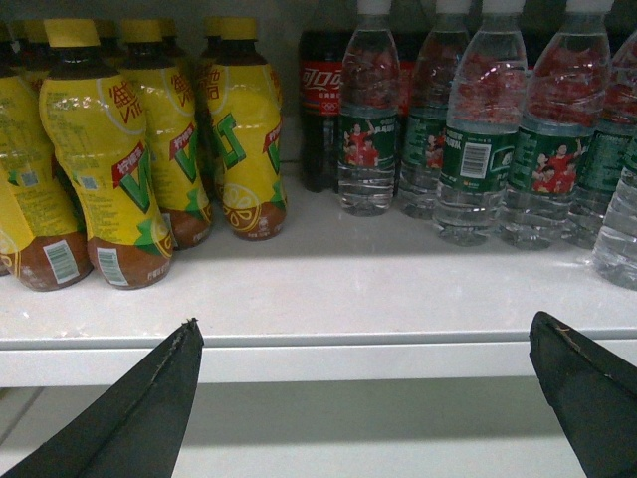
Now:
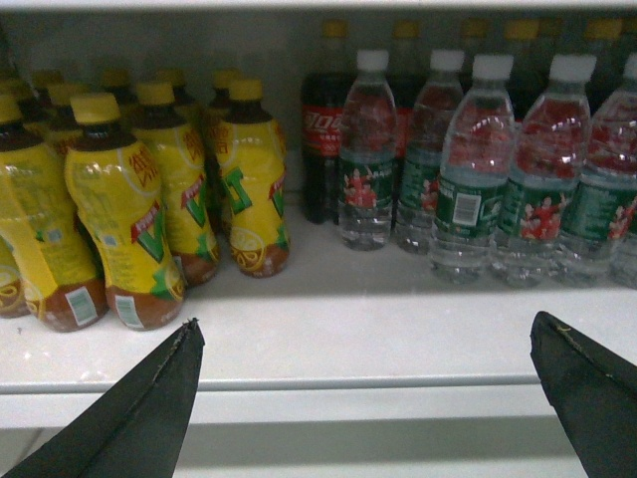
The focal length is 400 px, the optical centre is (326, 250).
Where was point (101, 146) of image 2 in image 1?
[78, 75]
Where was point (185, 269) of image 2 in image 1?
[175, 228]
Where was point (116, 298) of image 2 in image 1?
[98, 251]
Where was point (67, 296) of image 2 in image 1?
[45, 249]
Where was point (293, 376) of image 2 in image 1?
[289, 333]
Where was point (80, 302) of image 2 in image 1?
[59, 256]
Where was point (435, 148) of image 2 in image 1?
[440, 100]
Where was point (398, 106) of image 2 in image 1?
[401, 59]
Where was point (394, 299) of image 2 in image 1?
[398, 260]
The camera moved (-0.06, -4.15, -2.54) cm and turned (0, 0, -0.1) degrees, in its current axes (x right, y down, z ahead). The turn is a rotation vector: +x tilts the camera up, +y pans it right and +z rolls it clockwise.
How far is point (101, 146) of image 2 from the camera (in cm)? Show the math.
Same point in image 1: (78, 75)
Lens distortion: small
Without the rotation = (78, 75) rotated by (0, 0, 0.1) degrees = (78, 75)
Disparity in y = 75 − 146 = -71 px
Pixels from centre = 75 − 250 = -175 px
Depth = (focal length × move down − pixels from centre × move ahead) ÷ disparity = (400 × (-4.15) − (-175) × (-2.54)) ÷ (-71) = (-1660 − 444.5) ÷ (-71) = -2104.5 ÷ (-71) = 29.6 cm
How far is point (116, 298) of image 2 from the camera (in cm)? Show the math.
Same point in image 1: (98, 251)
Lens distortion: small
Without the rotation = (98, 251) rotated by (0, 0, 0.1) degrees = (98, 251)
Disparity in y = 251 − 298 = -47 px
Pixels from centre = 251 − 250 = 1 px
Depth = (focal length × move down − pixels from centre × move ahead) ÷ disparity = (400 × (-4.15) − 1 × (-2.54)) ÷ (-47) = (-1660 − (-2.54)) ÷ (-47) = -1657.46 ÷ (-47) = 35.3 cm
